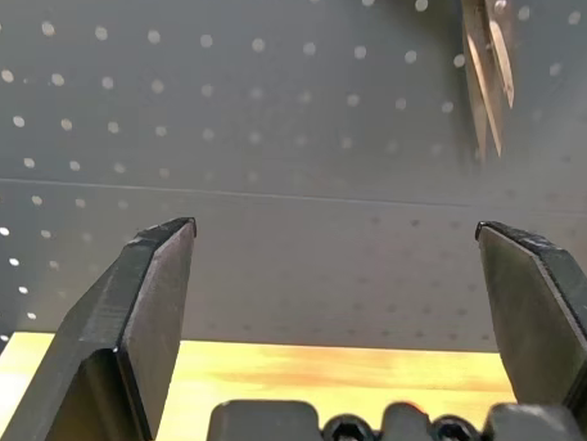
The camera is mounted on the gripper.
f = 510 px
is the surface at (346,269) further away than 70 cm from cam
no
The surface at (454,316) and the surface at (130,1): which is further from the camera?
the surface at (454,316)
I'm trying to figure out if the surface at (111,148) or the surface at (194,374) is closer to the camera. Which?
the surface at (111,148)
